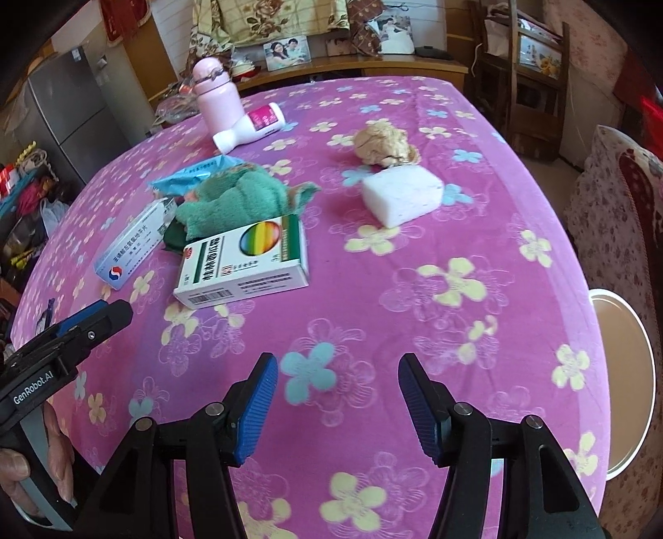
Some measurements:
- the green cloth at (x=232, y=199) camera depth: 0.188 m
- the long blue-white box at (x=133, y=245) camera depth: 0.216 m
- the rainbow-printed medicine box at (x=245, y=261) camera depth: 0.169 m
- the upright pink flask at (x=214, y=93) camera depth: 0.265 m
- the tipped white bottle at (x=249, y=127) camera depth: 0.305 m
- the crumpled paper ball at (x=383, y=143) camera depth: 0.213 m
